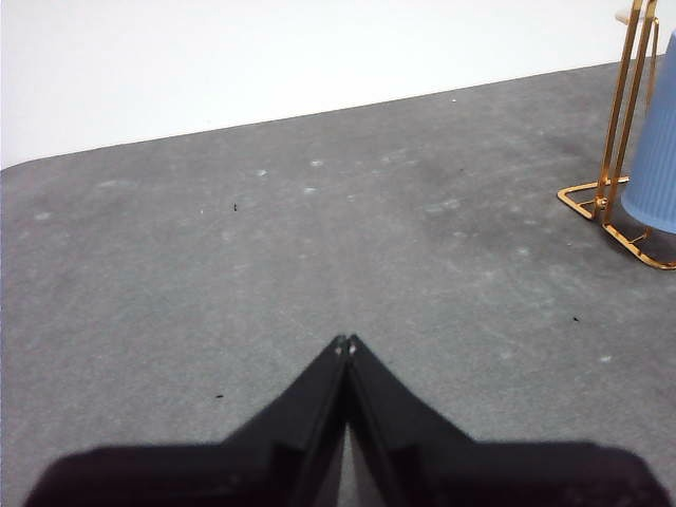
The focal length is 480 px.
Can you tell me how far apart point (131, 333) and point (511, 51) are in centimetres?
67.1

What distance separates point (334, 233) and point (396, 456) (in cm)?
35.0

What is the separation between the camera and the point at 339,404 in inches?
4.37

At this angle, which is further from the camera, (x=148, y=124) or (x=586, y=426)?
(x=148, y=124)

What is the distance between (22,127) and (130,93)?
150 mm

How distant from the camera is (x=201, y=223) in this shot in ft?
1.506

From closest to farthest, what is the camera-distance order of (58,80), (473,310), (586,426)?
(586,426) < (473,310) < (58,80)

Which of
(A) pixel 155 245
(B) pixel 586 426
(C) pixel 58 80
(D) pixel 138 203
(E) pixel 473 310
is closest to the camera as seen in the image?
(B) pixel 586 426

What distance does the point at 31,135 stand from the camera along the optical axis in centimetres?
65.5

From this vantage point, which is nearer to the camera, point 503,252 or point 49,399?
point 49,399

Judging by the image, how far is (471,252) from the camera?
367mm

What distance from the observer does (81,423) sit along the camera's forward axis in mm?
275

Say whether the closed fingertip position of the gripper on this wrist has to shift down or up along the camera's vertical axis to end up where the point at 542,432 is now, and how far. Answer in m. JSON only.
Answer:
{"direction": "down", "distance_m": 0.060}

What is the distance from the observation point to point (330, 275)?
36.5cm

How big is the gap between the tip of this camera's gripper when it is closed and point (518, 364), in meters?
0.174

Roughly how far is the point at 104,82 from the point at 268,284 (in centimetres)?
45.7

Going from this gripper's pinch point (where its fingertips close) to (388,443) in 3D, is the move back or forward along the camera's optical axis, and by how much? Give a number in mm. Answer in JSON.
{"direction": "back", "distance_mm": 55}

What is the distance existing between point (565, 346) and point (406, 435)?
0.232m

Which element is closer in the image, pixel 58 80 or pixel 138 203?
pixel 138 203

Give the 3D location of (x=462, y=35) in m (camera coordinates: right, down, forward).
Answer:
(0.170, -0.320, 0.704)

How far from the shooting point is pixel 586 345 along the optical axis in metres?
0.277

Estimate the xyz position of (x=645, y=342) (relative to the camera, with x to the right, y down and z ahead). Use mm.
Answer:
(170, 50, 274)

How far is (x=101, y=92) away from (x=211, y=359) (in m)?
0.506

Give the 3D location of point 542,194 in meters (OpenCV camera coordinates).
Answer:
(0.175, -0.053, 0.429)

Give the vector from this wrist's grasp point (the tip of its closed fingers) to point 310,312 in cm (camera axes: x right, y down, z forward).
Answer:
(-2.5, 1.3, 19.9)

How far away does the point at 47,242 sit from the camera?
0.464m

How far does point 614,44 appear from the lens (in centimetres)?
75.7
